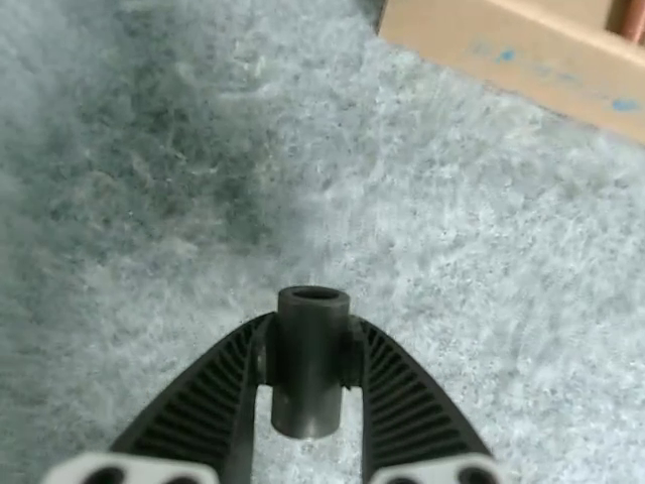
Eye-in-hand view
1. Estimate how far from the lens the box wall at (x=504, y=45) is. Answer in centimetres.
Approximately 15.6 cm.
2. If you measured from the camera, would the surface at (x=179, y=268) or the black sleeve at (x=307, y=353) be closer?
The black sleeve at (x=307, y=353) is closer to the camera.
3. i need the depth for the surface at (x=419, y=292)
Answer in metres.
Somewhere near 0.184 m.
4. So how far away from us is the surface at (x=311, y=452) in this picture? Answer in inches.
Looks like 7.2 in.
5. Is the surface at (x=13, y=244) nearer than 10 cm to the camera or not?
No.
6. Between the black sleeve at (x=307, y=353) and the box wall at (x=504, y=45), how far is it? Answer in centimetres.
I get 12.3 cm.
